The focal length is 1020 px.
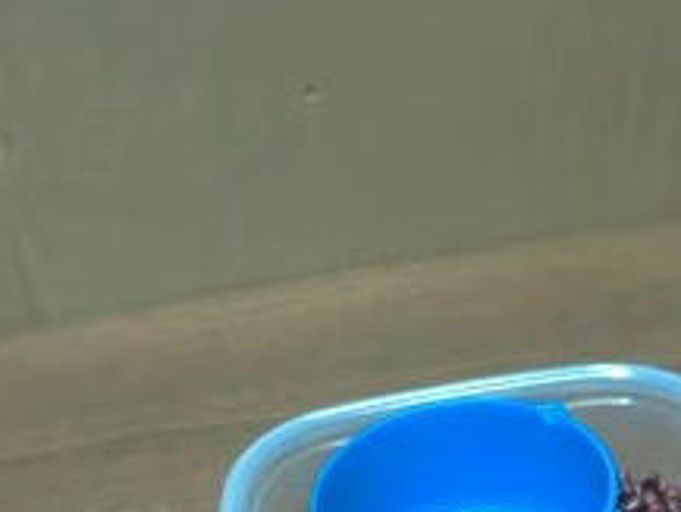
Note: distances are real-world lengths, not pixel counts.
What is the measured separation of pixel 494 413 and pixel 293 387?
20.5cm

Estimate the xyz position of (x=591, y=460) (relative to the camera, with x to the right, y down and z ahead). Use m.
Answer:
(0.071, 0.059, 0.294)

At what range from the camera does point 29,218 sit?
2.032 ft

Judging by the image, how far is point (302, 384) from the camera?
1.700ft

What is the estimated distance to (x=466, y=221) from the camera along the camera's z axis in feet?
2.096

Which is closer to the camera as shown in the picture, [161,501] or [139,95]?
[161,501]

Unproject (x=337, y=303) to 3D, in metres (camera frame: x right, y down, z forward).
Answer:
(-0.003, 0.028, 0.601)

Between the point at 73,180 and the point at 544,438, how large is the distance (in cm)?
38.7

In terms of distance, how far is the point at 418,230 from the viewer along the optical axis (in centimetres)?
64.0

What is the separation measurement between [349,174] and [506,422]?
319 mm

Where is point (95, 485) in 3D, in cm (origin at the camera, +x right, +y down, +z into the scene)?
(-11.4, 10.6, 46.0)

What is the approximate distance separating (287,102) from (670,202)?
24.5cm

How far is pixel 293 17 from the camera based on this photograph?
0.585 m

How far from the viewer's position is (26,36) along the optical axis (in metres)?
0.579

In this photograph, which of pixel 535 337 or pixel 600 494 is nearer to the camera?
pixel 600 494

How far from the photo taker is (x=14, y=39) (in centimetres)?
57.9

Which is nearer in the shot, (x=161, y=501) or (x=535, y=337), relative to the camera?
(x=161, y=501)

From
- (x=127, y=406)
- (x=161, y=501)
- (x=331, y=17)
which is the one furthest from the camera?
(x=331, y=17)

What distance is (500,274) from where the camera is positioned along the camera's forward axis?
602mm

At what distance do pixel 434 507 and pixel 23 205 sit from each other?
0.378 metres

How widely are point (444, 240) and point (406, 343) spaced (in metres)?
0.119

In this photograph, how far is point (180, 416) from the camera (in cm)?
50.6

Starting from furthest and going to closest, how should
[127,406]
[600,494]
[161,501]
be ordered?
[127,406] > [161,501] > [600,494]
